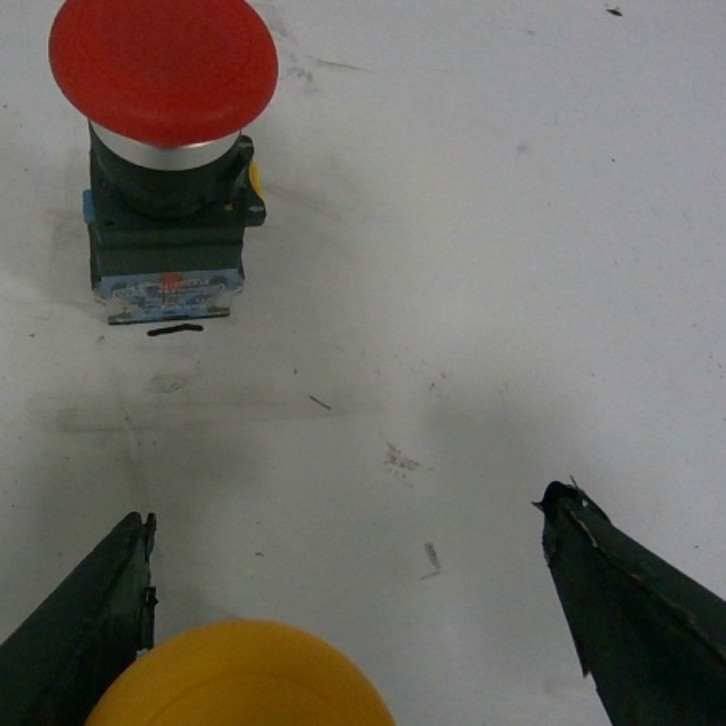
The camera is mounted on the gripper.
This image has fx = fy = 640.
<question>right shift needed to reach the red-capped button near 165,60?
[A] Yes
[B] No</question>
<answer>B</answer>
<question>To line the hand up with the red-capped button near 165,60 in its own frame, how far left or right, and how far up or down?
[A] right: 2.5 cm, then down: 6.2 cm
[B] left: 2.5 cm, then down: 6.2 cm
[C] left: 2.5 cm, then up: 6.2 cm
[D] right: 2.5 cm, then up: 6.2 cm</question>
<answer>C</answer>
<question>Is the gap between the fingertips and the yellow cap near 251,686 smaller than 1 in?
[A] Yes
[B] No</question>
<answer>B</answer>
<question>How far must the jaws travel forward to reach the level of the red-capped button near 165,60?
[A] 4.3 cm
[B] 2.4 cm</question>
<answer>A</answer>
